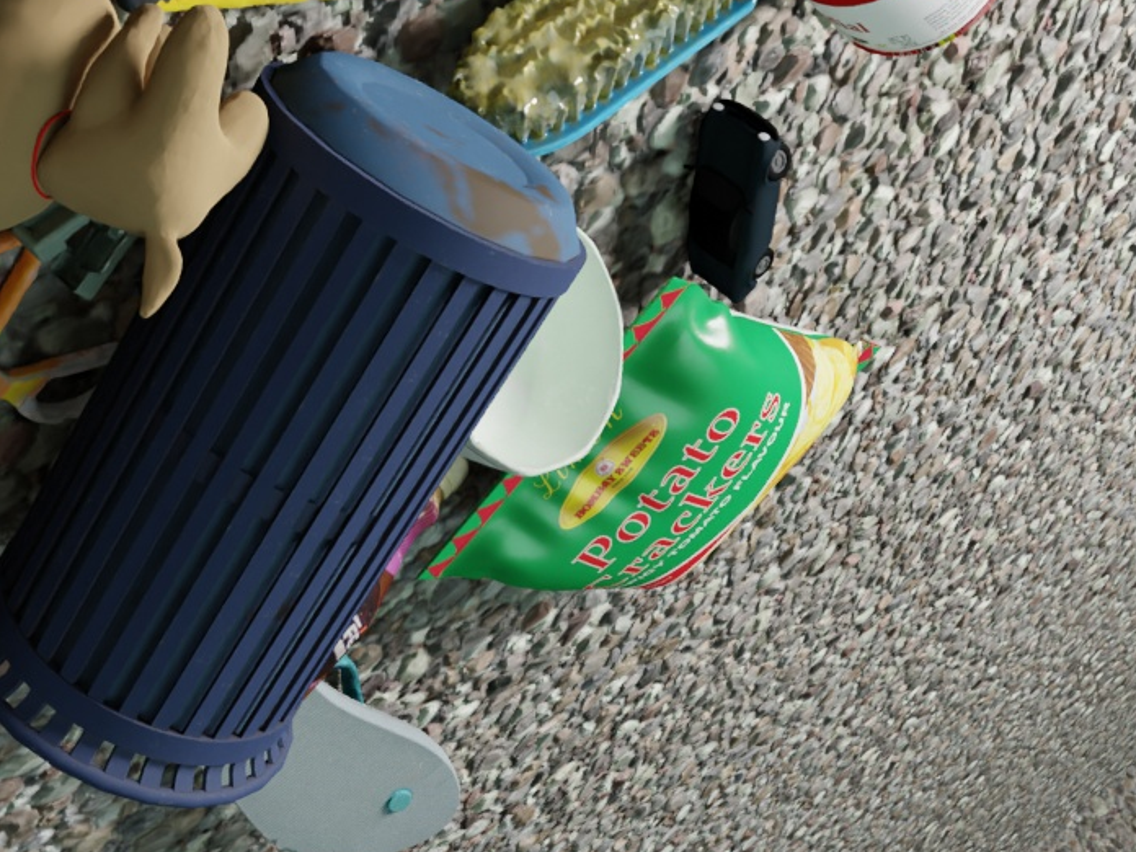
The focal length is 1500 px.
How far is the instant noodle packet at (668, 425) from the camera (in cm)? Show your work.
Edges: (424, 576), (868, 352)
Physical span ≈ 26.5 cm
Apparent span = sqrt((868 - 424)^2 + (576 - 352)^2) = 497 px
Depth = focal length * physical span / apparent span = 1500 * 26.5 / 497 = 80.0 cm
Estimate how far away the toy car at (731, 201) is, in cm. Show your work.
Edges: (756, 111), (719, 292)
Physical span ≈ 9.0 cm
Apparent span = sqrt((756 - 719)^2 + (292 - 111)^2) = 185 px
Depth = focal length * physical span / apparent span = 1500 * 9.0 / 185 = 73.0 cm
